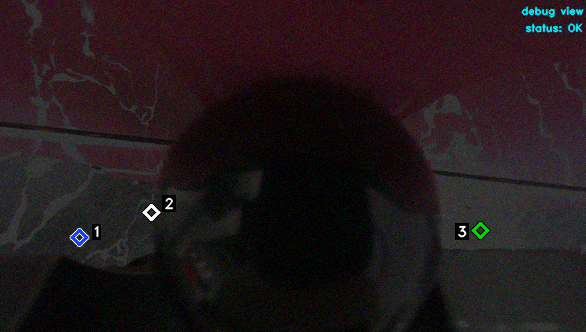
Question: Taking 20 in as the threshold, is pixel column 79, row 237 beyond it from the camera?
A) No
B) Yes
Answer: A) No

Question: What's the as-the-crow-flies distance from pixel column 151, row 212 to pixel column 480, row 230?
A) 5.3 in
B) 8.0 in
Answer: B) 8.0 in

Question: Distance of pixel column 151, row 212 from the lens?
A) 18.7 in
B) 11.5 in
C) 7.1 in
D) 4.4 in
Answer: C) 7.1 in

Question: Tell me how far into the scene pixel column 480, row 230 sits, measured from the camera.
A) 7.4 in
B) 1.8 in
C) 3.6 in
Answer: A) 7.4 in

